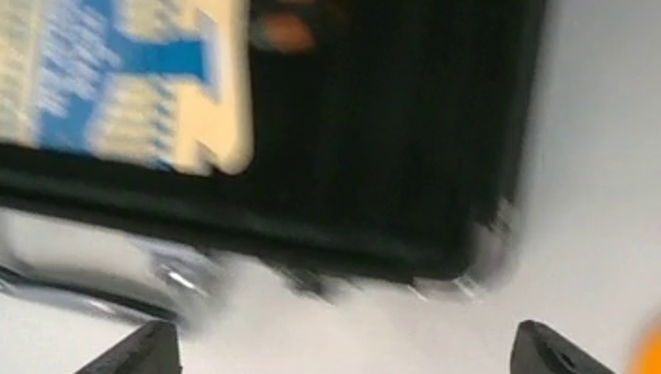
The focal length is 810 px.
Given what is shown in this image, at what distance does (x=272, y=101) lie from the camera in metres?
0.229

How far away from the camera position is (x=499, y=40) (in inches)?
8.20

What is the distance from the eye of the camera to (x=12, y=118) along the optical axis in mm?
275

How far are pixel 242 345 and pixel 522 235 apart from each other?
10.0 cm

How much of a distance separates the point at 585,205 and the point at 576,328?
0.115 ft

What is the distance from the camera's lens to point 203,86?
0.231m

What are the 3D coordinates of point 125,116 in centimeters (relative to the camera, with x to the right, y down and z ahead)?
(-6.4, -2.2, 25.4)

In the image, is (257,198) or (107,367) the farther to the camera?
(257,198)

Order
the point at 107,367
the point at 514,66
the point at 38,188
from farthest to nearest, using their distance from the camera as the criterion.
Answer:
the point at 38,188
the point at 514,66
the point at 107,367

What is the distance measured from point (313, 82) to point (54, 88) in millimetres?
95

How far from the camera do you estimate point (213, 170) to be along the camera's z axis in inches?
9.22

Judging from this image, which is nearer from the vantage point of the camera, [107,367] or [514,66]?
[107,367]

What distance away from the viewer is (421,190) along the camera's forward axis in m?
0.209

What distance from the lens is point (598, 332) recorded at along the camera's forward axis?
0.726 ft

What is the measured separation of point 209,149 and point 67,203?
5.5 cm

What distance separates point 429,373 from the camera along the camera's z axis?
241mm

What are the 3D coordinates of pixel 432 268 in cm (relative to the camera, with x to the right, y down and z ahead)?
(2.6, 2.1, 20.4)

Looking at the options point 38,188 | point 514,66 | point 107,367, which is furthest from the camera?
point 38,188

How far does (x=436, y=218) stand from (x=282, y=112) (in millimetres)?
55

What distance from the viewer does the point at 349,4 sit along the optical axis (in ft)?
0.739

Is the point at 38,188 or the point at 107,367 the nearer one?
the point at 107,367

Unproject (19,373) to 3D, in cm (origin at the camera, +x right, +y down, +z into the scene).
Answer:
(-12.0, 7.2, 30.7)

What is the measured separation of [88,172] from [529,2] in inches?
5.55
